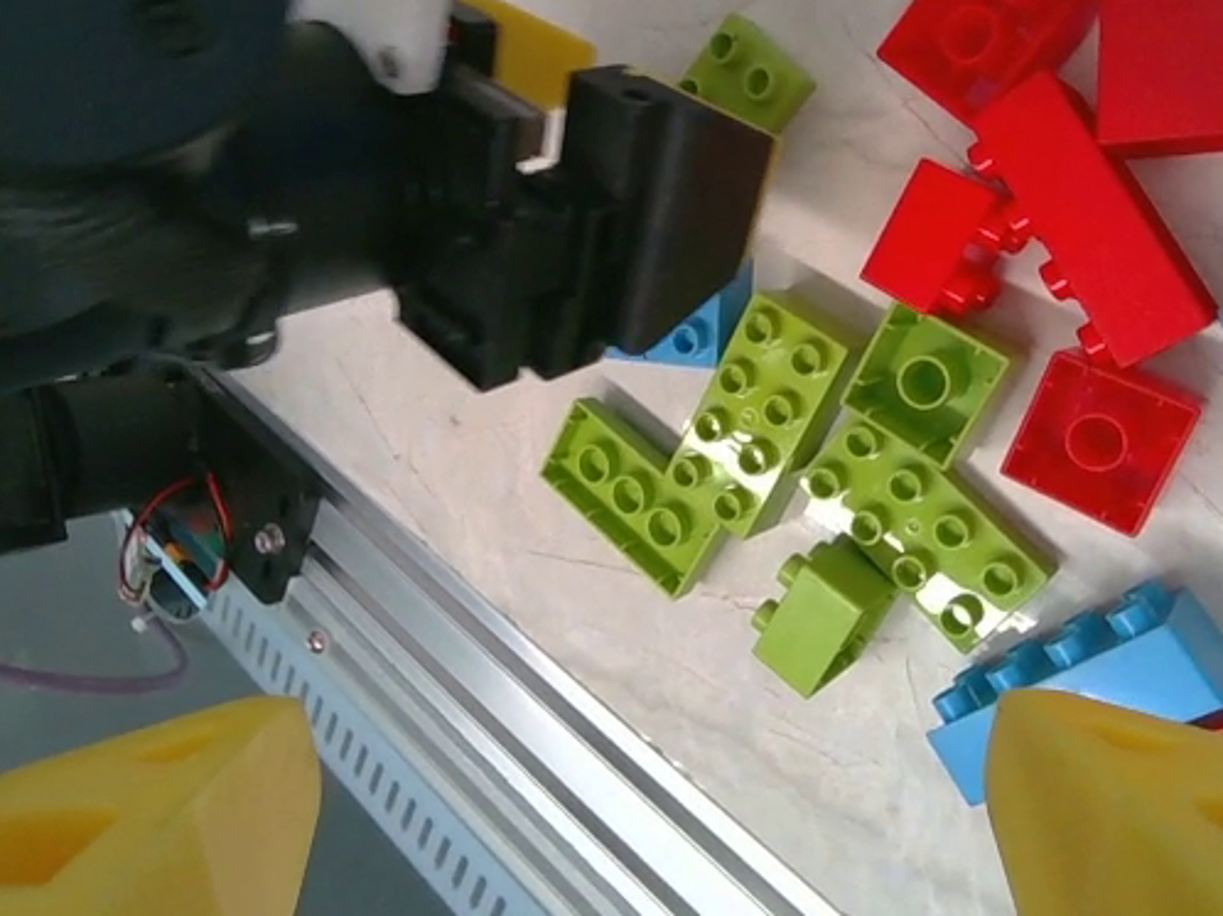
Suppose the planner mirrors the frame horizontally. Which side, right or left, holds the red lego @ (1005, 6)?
Left.

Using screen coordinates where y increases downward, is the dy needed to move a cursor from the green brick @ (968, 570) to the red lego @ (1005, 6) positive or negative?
Negative.

